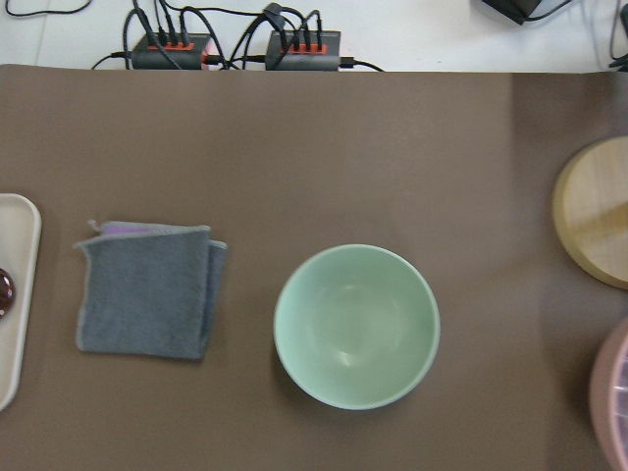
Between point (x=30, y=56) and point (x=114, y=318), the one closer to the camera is point (x=114, y=318).
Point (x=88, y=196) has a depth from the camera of four hundred sixty-eight millimetres.
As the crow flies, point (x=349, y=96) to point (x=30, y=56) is four hundred seventy-three millimetres.
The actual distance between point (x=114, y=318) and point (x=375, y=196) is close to two hundred seventy-seven millimetres.
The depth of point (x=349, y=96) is four hundred seventy-three millimetres.
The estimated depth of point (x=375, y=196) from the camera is four hundred fifty millimetres.
